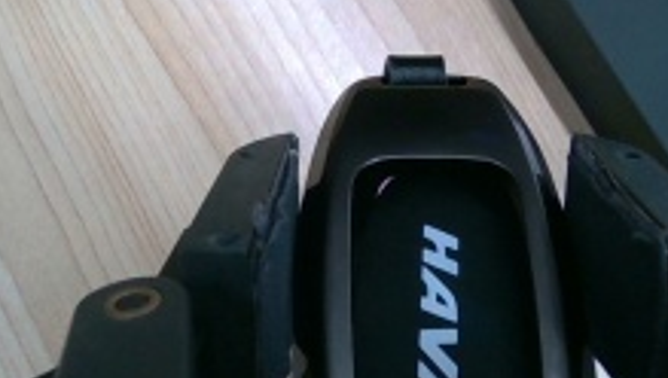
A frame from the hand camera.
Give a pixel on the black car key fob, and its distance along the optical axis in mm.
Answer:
(x=434, y=333), 85 mm
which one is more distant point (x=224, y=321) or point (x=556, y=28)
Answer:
point (x=556, y=28)
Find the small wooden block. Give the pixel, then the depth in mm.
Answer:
not in this picture
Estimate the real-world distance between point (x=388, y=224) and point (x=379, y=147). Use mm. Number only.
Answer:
12
